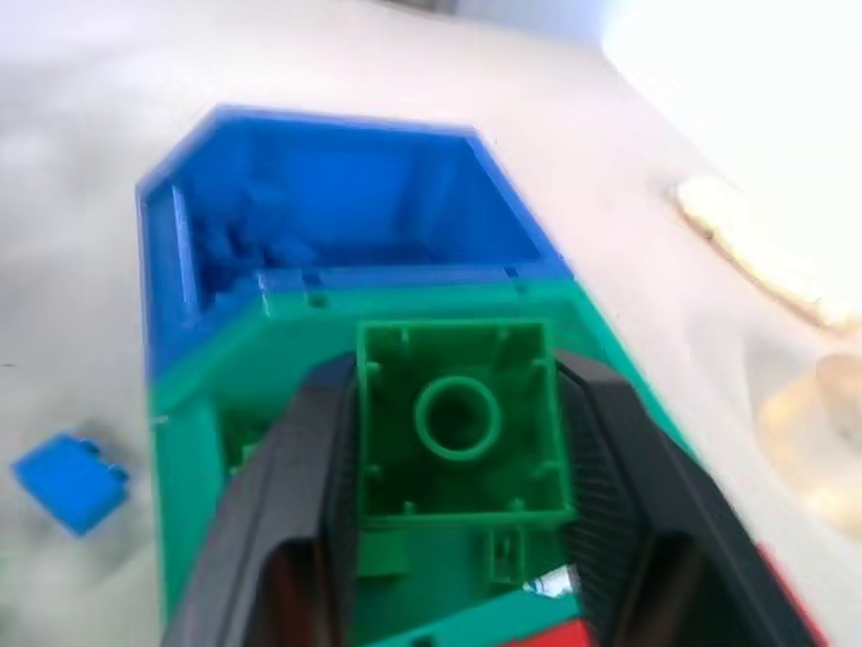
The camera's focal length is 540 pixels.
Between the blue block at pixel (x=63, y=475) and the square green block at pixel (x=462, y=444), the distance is 17 centimeters.
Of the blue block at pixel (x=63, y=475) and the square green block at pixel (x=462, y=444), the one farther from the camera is the blue block.
